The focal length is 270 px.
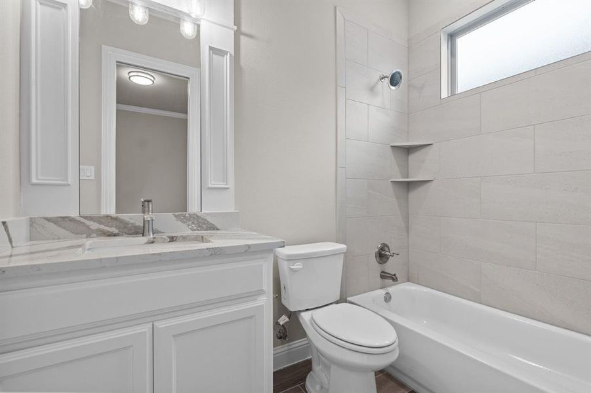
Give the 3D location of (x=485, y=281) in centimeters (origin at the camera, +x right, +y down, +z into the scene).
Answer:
(129, 58, 187)

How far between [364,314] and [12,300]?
1394 mm

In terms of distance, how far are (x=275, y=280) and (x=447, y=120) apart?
1.73 m

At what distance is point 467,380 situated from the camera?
4.10ft

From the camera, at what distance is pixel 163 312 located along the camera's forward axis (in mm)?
908

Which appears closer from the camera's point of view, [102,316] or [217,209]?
[102,316]

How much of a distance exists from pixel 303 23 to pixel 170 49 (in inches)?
35.7

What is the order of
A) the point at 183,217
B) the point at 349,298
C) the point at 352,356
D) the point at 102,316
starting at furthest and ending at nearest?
the point at 349,298
the point at 183,217
the point at 352,356
the point at 102,316

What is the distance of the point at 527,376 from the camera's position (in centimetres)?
109

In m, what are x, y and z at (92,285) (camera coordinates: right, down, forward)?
(-0.59, 0.26, 0.80)

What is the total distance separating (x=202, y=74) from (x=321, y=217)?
115 cm

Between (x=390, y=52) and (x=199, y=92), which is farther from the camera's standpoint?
(x=390, y=52)

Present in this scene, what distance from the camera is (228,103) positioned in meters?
1.54

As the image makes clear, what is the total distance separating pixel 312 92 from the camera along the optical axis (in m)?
1.88

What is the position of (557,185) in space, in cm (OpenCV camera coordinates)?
(148, -6, 154)

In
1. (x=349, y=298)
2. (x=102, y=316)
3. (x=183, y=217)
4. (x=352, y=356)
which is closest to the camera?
(x=102, y=316)

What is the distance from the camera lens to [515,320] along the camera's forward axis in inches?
64.6

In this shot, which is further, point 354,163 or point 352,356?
point 354,163

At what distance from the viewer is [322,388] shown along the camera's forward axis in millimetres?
1481

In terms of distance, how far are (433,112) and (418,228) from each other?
3.13 ft

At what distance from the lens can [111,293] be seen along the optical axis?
823mm

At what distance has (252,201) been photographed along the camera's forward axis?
1.64m

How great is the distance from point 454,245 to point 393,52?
1.64 m
